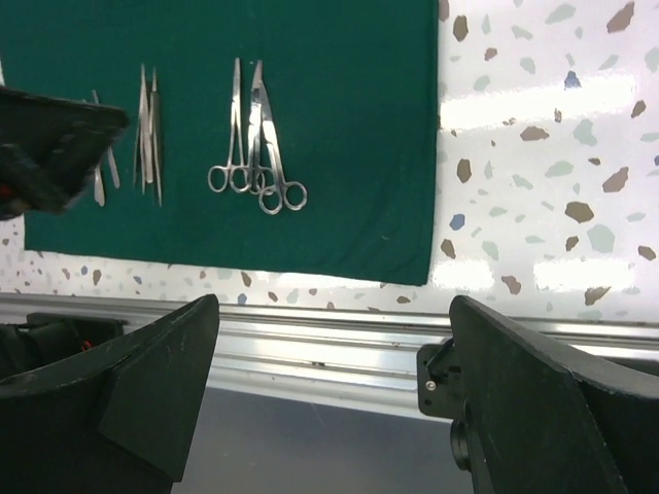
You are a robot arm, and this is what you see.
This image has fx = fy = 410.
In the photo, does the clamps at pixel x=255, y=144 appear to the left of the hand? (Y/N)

Y

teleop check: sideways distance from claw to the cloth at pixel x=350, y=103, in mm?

right 13

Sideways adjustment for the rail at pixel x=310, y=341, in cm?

left 2.9

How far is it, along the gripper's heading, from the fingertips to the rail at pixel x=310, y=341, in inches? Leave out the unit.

5.0

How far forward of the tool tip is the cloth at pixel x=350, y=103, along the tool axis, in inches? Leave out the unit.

10.6

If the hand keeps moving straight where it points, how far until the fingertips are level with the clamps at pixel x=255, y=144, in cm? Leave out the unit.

27.7

